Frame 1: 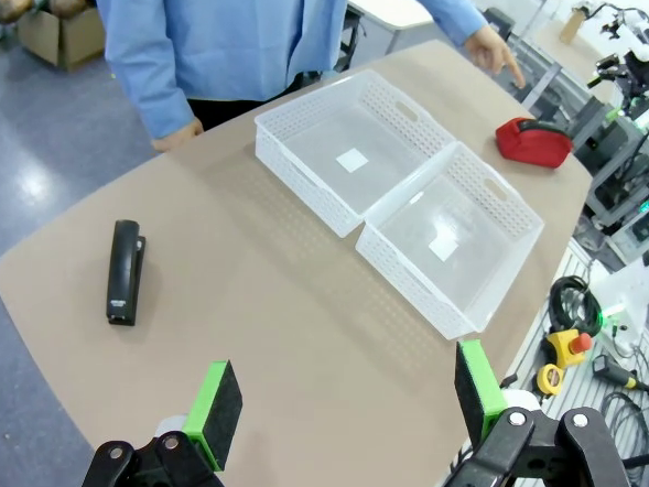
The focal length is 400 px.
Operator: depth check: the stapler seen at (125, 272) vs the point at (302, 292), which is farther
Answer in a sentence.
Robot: The point at (302, 292) is farther.
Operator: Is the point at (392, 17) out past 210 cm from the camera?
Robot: No
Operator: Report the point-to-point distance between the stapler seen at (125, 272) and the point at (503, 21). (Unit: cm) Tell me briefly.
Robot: Straight line: 341.3 cm.
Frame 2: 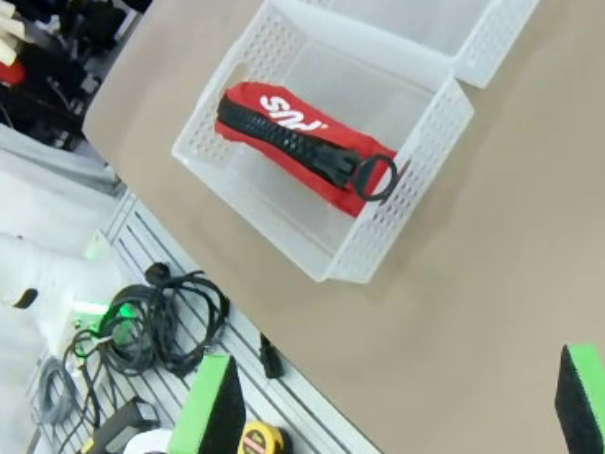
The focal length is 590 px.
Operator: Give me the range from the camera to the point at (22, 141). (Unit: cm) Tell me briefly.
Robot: 214.3 cm or so.
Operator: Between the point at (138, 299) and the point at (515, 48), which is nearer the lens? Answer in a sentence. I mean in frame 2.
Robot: That's the point at (515, 48).
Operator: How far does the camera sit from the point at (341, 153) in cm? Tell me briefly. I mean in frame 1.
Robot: 66.6 cm or so.
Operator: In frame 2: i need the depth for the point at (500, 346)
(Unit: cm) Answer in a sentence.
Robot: I'd estimate 45.2 cm.
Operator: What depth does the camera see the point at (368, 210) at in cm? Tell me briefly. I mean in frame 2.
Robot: Roughly 48.1 cm.
